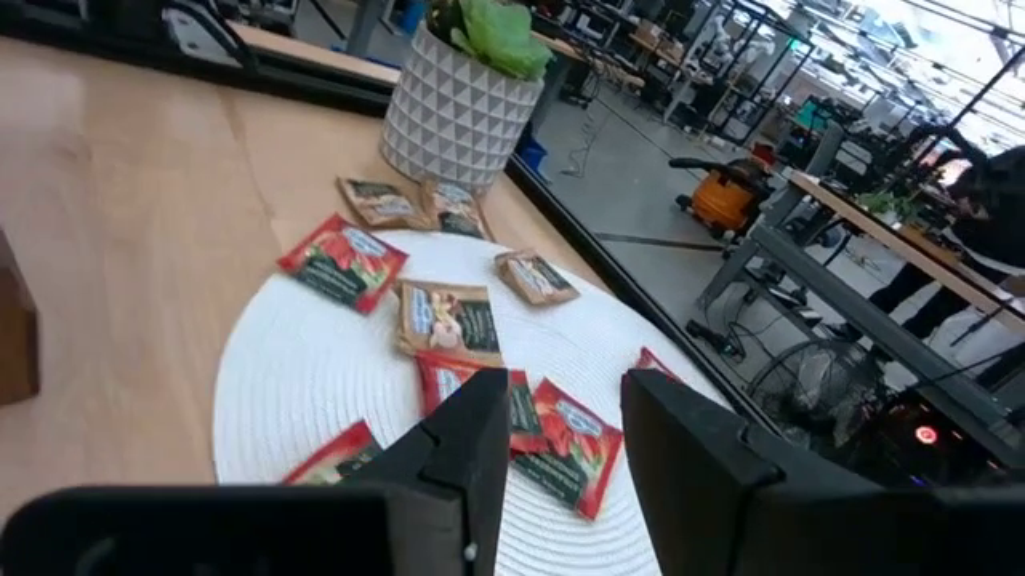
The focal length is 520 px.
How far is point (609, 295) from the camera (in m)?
0.497
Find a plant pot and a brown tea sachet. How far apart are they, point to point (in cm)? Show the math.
Plant pot: pixel (460, 106), depth: about 45.6 cm
Brown tea sachet: pixel (529, 272), depth: about 44.1 cm
Offset across the image: about 15.9 cm
Depth offset = 45.6 - 44.1 = 1.5 cm
Total distance = sqrt(offset across the image^2 + depth offset^2) = sqrt(15.9^2 + 1.5^2) = 16.0 cm
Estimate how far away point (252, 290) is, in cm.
29.9
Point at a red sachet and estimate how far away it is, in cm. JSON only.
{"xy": [570, 471], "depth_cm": 29.4}
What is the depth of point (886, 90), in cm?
404.4
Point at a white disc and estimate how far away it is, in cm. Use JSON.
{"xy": [314, 375], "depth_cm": 27.2}
